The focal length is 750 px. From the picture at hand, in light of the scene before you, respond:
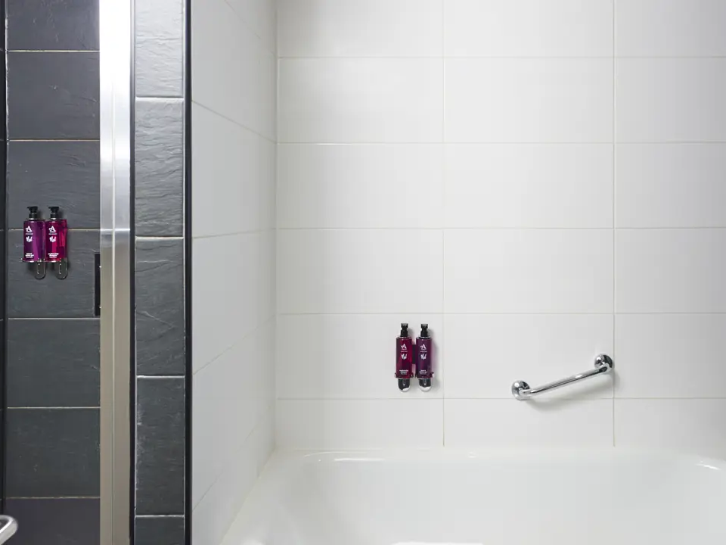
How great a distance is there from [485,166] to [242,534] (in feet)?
4.25

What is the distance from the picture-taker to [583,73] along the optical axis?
2.33 meters

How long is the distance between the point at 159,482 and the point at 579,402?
1.41 metres

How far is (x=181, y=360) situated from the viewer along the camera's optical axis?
146 centimetres

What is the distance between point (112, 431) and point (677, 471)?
1.71 m

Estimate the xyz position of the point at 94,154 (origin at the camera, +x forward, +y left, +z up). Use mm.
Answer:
(1359, 470, 208)

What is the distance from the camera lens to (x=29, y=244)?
1199 millimetres

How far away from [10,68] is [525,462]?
1790mm

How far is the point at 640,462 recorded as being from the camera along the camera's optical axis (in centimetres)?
230

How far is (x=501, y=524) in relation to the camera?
7.48 feet

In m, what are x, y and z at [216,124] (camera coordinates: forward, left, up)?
(1.68, 0.32, 0.33)

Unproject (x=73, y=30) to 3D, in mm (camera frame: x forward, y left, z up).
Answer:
(1305, 486, 408)

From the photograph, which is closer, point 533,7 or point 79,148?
point 79,148

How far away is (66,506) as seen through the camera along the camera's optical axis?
1289mm

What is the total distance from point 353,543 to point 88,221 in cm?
139

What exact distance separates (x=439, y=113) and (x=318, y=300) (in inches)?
28.0

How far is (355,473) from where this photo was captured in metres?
2.35

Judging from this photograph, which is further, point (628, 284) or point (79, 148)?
point (628, 284)

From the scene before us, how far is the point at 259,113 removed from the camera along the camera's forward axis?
84.4 inches

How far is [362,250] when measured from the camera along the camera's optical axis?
2.39m

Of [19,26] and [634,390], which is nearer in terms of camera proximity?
[19,26]
